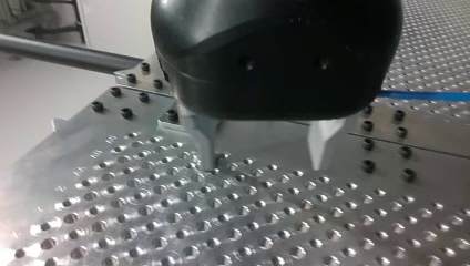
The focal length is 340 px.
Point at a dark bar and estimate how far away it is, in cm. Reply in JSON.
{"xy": [89, 59], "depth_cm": 46.5}
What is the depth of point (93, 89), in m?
1.705
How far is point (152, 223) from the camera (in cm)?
21.4
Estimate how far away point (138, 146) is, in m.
0.278
